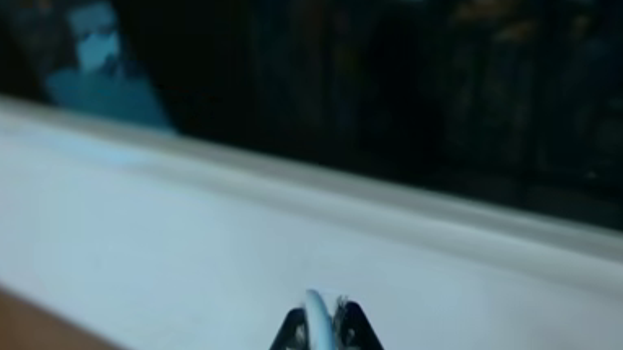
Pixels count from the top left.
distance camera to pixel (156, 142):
0.613 meters.
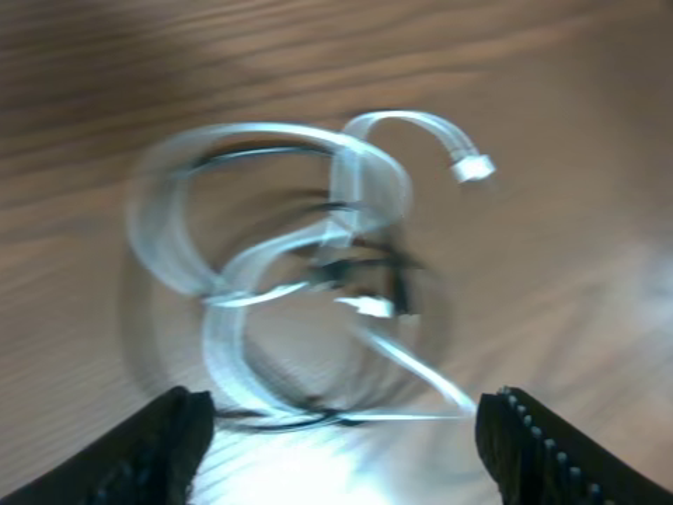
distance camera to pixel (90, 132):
0.242 meters.
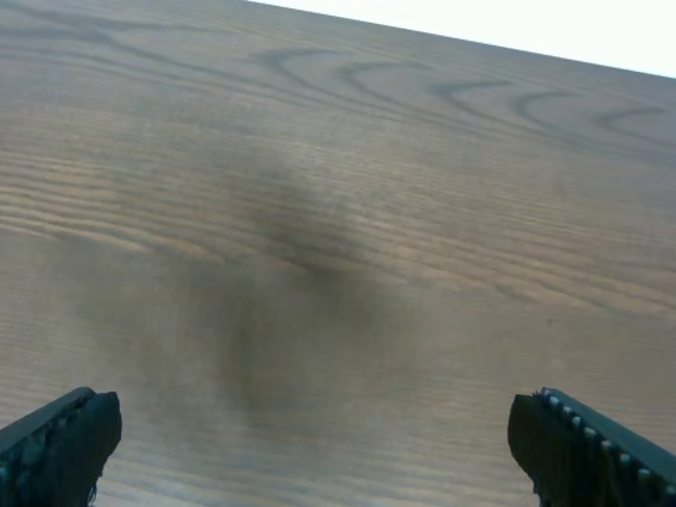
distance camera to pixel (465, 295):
0.410 meters.
